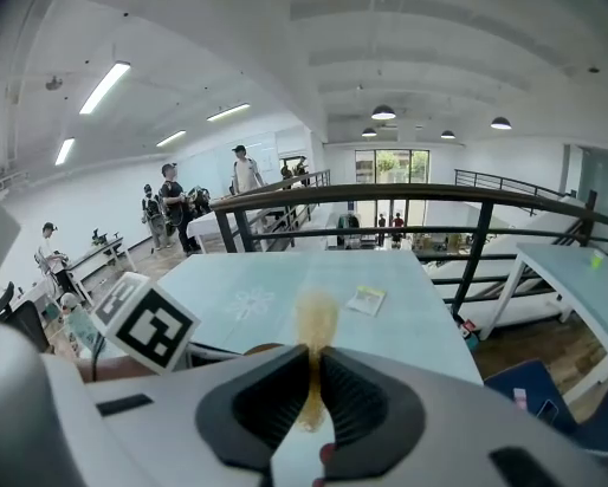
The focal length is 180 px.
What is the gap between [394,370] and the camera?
2.44 inches

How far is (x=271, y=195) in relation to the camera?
2.996 feet

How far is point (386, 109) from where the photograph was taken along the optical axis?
9.590 ft

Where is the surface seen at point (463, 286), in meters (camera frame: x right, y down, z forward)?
(0.987, 0.250, 0.849)

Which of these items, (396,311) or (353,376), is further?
(396,311)

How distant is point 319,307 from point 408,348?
0.35 metres

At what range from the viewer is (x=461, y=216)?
4659 millimetres

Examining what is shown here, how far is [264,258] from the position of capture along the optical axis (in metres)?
0.82

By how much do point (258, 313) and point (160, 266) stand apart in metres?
3.77

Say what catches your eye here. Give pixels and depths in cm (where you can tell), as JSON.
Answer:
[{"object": "railing", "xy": [340, 201]}, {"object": "sponge", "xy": [312, 311], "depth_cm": 10.2}]

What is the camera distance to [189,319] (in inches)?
6.00

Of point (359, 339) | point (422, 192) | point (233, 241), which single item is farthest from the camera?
point (233, 241)

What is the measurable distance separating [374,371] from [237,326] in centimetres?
47.5

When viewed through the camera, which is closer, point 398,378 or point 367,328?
point 398,378

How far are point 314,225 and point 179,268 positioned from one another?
99.21 inches

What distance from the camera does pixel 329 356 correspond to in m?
0.09

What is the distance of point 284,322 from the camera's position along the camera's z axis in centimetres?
44.5

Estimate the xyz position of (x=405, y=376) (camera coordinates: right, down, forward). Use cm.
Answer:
(4.2, 5.5, 5.6)
